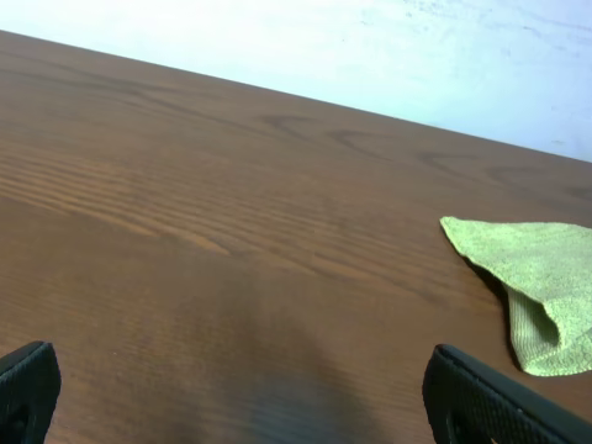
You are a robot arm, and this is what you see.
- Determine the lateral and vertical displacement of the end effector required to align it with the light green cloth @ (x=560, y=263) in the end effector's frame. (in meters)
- right: 0.315 meters, then down: 0.133 meters
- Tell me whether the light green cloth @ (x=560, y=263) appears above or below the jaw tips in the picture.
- above
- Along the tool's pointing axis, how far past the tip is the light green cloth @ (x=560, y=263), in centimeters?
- 26.0 centimeters
